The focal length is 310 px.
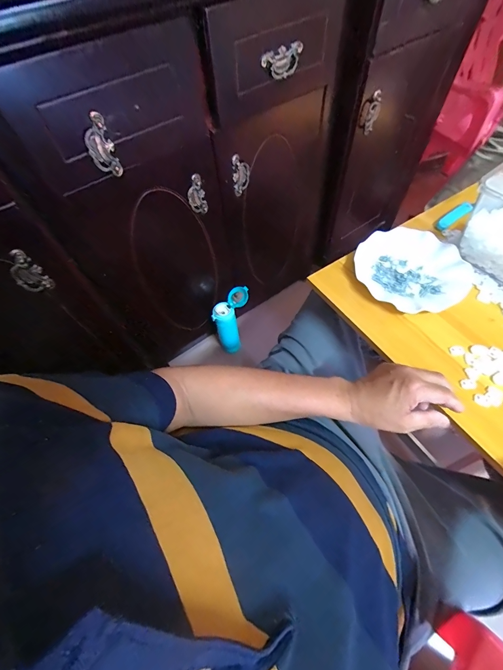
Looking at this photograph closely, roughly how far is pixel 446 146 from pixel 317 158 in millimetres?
943

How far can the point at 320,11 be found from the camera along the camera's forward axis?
542 millimetres

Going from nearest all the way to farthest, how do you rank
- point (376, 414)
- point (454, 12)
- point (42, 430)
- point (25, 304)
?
point (42, 430)
point (376, 414)
point (25, 304)
point (454, 12)

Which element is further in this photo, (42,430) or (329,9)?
(329,9)

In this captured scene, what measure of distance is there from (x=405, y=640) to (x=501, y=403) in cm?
31.7

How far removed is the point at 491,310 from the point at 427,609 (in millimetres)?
427

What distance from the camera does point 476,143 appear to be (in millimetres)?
949

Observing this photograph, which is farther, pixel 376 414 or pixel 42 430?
pixel 376 414

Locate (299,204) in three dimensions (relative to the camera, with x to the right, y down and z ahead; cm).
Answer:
(14.2, -38.4, 90.4)

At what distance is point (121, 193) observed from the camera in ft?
1.884

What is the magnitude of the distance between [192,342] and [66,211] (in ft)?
1.867

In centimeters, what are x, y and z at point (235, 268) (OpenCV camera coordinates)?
(-4.8, -20.7, 94.8)

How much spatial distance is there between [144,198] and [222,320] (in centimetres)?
38.9

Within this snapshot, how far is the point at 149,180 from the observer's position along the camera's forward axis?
0.591 m

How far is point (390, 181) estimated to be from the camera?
1.015m

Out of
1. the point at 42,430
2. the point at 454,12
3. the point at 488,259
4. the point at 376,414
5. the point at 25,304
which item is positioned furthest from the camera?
the point at 454,12

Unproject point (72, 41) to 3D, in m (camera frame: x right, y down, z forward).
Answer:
(-0.219, -0.361, 0.376)

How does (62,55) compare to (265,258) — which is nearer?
(62,55)

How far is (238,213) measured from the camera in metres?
0.795

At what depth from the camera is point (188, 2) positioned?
17.60 inches

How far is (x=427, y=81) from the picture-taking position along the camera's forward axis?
807 mm

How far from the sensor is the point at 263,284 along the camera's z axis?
106.1cm

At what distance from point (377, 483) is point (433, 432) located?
26.33 inches
